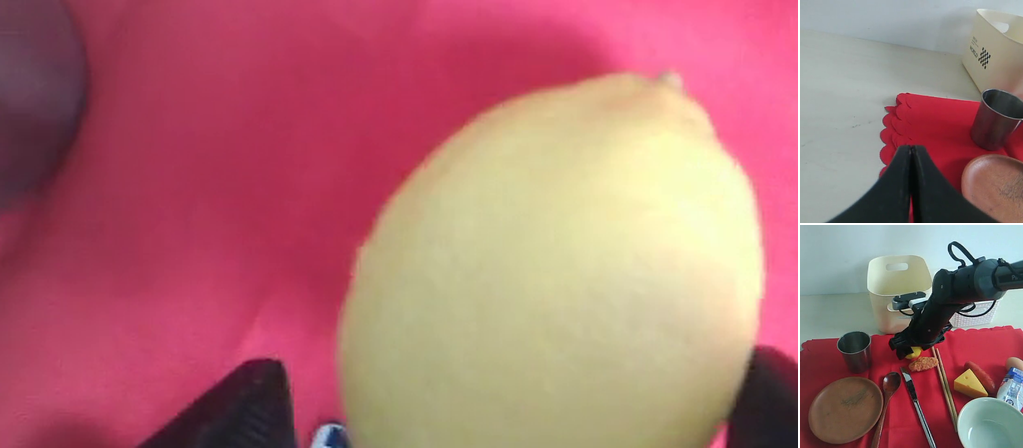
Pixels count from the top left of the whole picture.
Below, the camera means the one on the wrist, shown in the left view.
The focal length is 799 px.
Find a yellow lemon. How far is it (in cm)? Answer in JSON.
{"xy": [552, 321], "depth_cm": 9.7}
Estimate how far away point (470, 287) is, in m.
0.100
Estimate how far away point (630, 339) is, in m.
0.098
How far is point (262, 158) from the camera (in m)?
0.158
